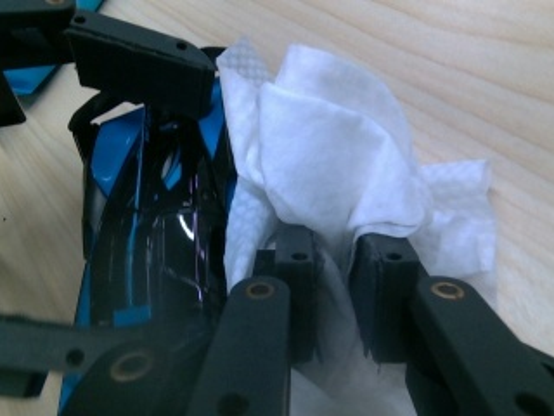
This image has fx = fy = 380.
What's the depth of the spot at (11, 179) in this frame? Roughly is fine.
About 20 centimeters
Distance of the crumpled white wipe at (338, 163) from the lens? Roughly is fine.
About 7 centimeters
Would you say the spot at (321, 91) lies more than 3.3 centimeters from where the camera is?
Yes
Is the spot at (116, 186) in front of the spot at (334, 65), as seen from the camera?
No
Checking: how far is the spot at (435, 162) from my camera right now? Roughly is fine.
About 11 centimeters
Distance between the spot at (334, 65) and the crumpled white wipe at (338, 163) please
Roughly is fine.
About 2 centimeters
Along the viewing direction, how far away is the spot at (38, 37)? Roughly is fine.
About 11 centimeters
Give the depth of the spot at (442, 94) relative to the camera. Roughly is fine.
About 12 centimeters
